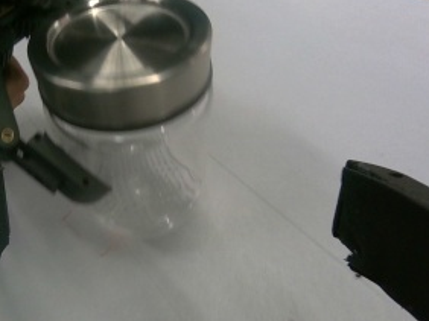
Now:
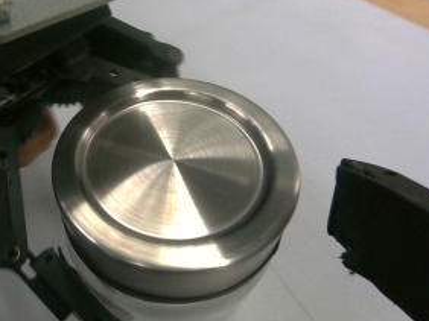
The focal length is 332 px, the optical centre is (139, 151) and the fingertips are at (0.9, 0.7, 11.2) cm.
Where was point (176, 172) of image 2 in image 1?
[123, 45]
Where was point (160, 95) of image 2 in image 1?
[106, 2]
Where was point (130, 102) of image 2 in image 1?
[84, 9]
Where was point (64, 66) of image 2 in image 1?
out of view
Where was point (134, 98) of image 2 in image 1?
[87, 6]
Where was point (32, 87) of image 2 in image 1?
[3, 10]
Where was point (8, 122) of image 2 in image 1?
out of view
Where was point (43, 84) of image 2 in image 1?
[11, 9]
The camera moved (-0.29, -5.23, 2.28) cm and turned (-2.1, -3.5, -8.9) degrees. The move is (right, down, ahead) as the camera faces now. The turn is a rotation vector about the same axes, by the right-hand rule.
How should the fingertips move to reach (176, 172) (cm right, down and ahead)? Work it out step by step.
Match in image 1: (123, 45)
Lens distortion: small
Without the rotation = (123, 45) rotated by (2.1, 3.5, 8.9) degrees = (161, 32)
Parallax in y = 32 - 172 = -140 px
Pixels from centre = 32 - 151 = -119 px
Depth = (focal length * move down - pixels from centre * move ahead) / parallax = (332 * (-5.23) - (-119) * 2.28) / (-140) = (-1736.36 - (-271.32)) / (-140) = -1465.04 / (-140) = 10.5 cm
Right of the camera = (x - centre x) * depth / focal length = (176 - 139) * 10.5 / 332 = 1.2 cm
Down from the camera = (y - centre y) * depth / focal length = (172 - 151) * 10.5 / 332 = 0.7 cm
From the fingertips = (right, down, depth) - fingertips = (1.2, 0.7, 10.5) - (0.9, 0.7, 11.2) = (0.3, 0.0, -0.7) cm
Is that point where the fingertips would close? yes
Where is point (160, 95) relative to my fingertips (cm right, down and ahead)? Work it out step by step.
Match in image 1: (106, 2)
Lens distortion: small
Without the rotation = (106, 2) rotated by (2.1, 3.5, 8.9) degrees = (151, -14)
Parallax in y = -14 - 95 = -109 px
Pixels from centre = -14 - 151 = -165 px
Depth = (focal length * move down - pixels from centre * move ahead) / parallax = (332 * (-5.23) - (-165) * 2.28) / (-109) = (-1736.36 - (-376.2)) / (-109) = -1360.16 / (-109) = 12.5 cm
Right of the camera = (x - centre x) * depth / focal length = (160 - 139) * 12.5 / 332 = 0.8 cm
Down from the camera = (y - centre y) * depth / focal length = (95 - 151) * 12.5 / 332 = -2.1 cm
From the fingertips = (right, down, depth) - fingertips = (0.8, -2.1, 12.5) - (0.9, 0.7, 11.2) = (-0.1, -2.8, 1.3) cm
Is that point where the fingertips would close? no
